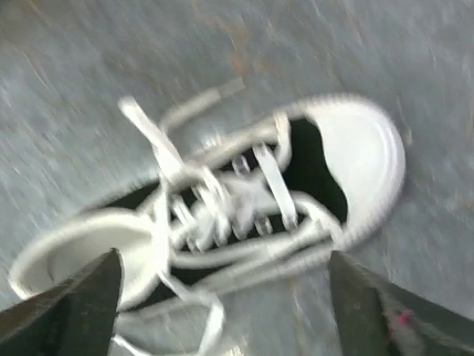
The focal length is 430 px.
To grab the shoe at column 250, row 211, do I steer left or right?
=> Right
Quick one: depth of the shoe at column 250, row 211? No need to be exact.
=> 25 centimeters
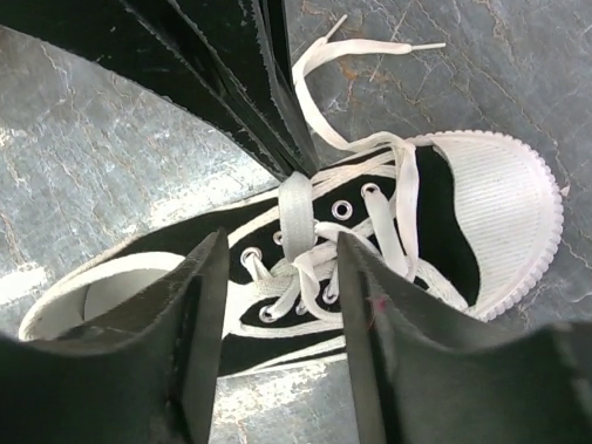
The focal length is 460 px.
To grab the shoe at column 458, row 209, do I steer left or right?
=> Right
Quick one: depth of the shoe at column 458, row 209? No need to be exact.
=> 20 centimeters
